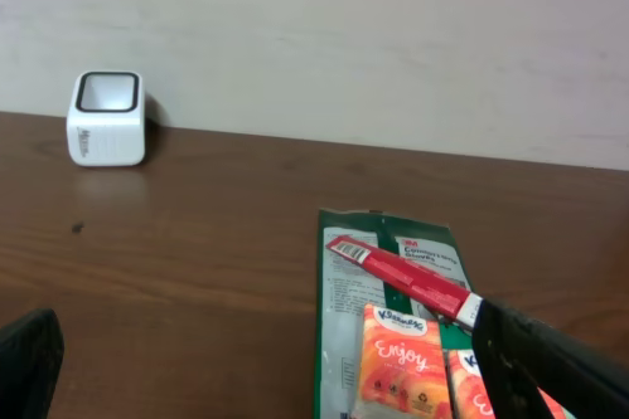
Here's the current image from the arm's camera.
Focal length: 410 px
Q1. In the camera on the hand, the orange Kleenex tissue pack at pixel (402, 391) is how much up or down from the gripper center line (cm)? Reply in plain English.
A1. Relative to where the jaws point in the wrist view, the orange Kleenex tissue pack at pixel (402, 391) is 12.3 centimetres down.

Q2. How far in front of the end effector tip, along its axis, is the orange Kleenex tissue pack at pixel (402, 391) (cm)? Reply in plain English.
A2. Ignoring sideways offset, the orange Kleenex tissue pack at pixel (402, 391) is ahead of the fingertips along the approach axis by 8.7 centimetres.

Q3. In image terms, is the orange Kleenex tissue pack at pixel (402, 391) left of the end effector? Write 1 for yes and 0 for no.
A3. 0

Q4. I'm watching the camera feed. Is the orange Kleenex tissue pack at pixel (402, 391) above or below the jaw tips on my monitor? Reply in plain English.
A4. The orange Kleenex tissue pack at pixel (402, 391) appears below the jaw tips in the photo.

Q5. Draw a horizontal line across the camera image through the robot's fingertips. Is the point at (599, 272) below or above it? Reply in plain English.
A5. In the camera image, the point at (599, 272) is above the robot's fingertips.

